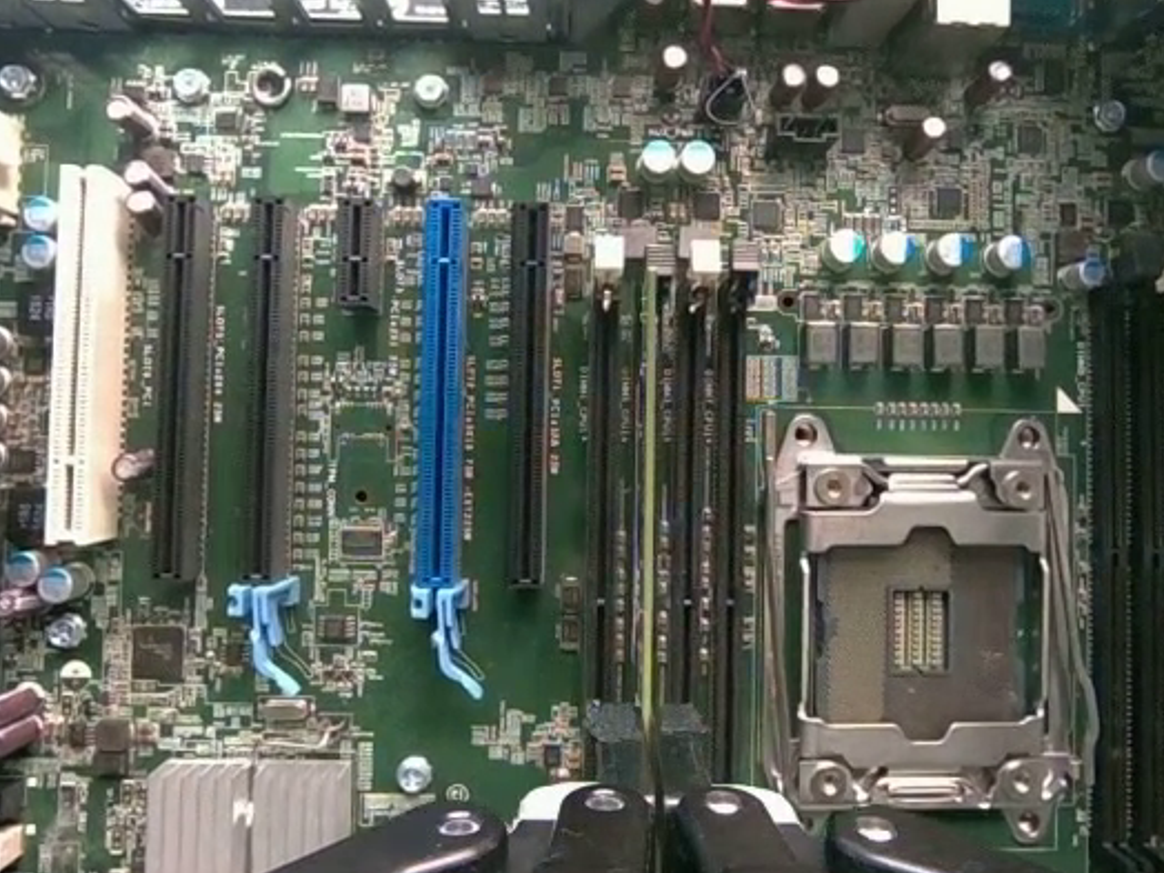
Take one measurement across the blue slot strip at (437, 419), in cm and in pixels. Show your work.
Physical size ≈ 10.8 cm
Edge pixels: (430, 201), (446, 674)
Apparent size = √((446 − 430)² + (674 − 201)²) = 473 px
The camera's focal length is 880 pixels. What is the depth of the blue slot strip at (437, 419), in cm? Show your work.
Distance = focal length × physical size / apparent size = 880 × 10.8 / 473 = 20.1 cm
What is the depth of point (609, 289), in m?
0.21
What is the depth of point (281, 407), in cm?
20.7
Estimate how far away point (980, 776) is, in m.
0.21
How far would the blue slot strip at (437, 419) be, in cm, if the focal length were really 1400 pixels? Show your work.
Distance = focal length × physical size / apparent size = 1400 × 10.8 / 473 = 32.0 cm
